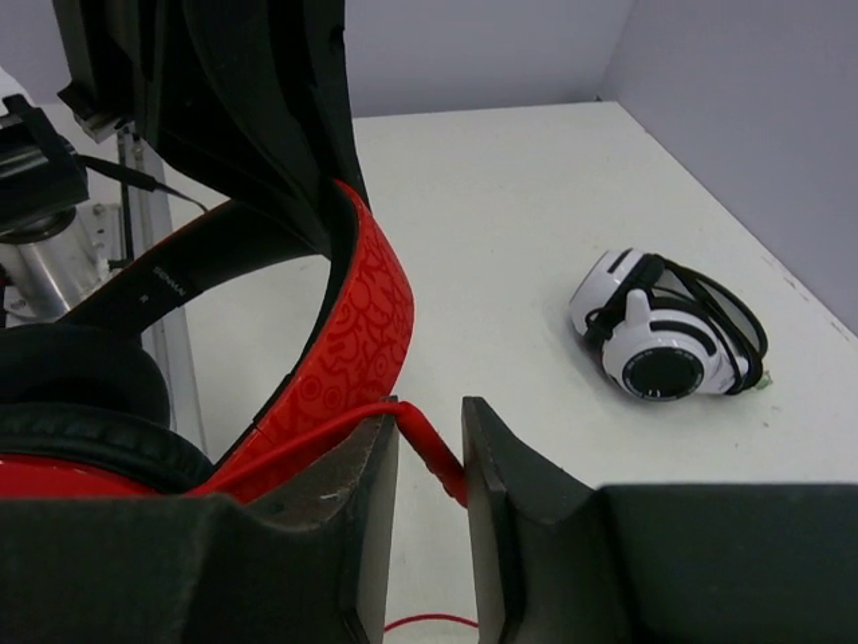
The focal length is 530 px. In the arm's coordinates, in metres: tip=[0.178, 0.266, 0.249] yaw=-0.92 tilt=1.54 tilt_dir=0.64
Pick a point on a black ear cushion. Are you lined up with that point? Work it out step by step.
Black ear cushion: at (121, 443)
Where the gripper would land if lowered vertically: (371, 613)
Error right in the image ≈ -0.078 m
Error up in the image ≈ -0.013 m, ignoring height (the point only appears above the landing spot because of the viewpoint)
Image right, in the arm's axes = (cos(yaw), sin(yaw)) = (cos(-0.92), sin(-0.92)) = (0.606, -0.796)
Image up, in the arm's axes = (-sin(yaw), cos(yaw)) = (0.796, 0.606)
Move = error right × image right + error up × image up = -0.078 × (0.606, -0.796) + (-0.013) × (0.796, 0.606) = (-0.058, 0.054) m
Goal = tip + move = (0.178, 0.266) + (-0.058, 0.054) = (0.120, 0.320) m
Length of the move = √((-0.058)² + 0.054²) = 0.079 m
Lined up (within 0.02 m)? 0.079 ≥ 0.02, so no
